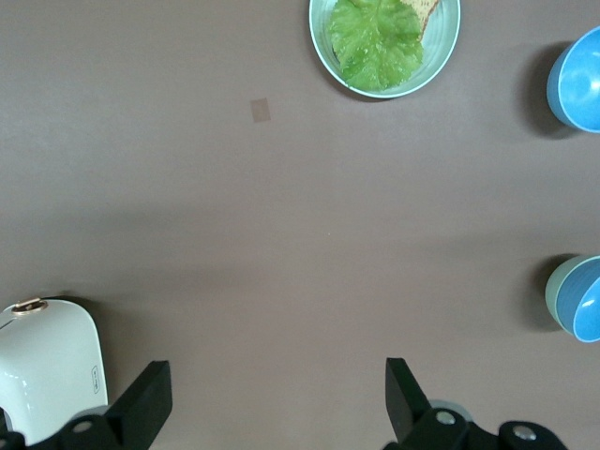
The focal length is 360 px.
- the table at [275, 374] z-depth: 0.591 metres
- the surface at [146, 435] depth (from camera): 0.127 metres
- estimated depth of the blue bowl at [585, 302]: 0.509 metres
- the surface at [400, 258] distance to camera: 0.560 metres
